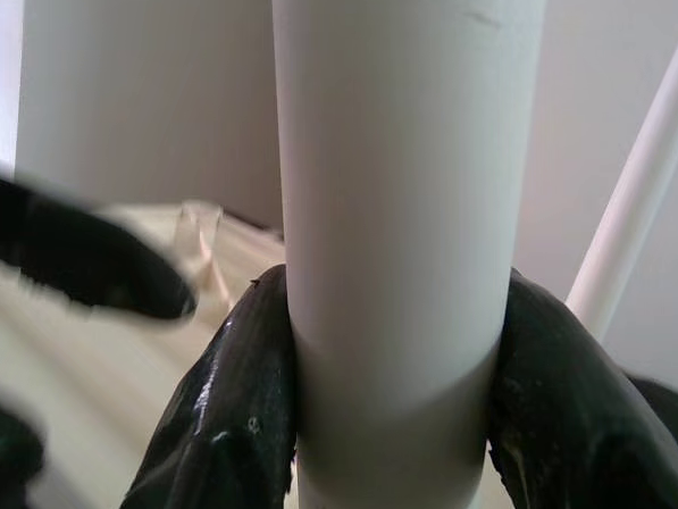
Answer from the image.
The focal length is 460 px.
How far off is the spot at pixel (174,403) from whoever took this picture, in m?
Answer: 0.06
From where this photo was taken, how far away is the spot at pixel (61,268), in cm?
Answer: 14
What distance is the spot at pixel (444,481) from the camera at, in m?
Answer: 0.07
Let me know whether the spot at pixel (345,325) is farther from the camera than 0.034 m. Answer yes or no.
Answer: Yes.
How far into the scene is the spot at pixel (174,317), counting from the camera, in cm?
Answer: 14
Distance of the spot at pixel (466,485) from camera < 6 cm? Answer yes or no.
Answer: No.
